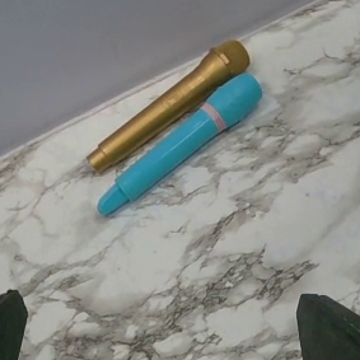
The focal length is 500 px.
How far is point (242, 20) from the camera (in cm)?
65.2
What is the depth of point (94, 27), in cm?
58.0
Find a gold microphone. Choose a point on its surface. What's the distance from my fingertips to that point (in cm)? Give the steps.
Where the fingertips would meet: pixel (163, 308), depth ≈ 14.9 cm
Gold microphone: pixel (170, 103), depth ≈ 59.7 cm
Forward = object depth - fingertip depth = 59.7 - 14.9 = 44.8 cm
Right of the fingertips ≈ -1.1 cm
Down from the fingertips ≈ -18.8 cm
Distance = √(forward² + right² + down²) = √(44.8² + (-1.1)² + (-18.8)²) = 48.6 cm
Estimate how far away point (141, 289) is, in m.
0.54
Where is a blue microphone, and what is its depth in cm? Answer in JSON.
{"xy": [178, 141], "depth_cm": 57.2}
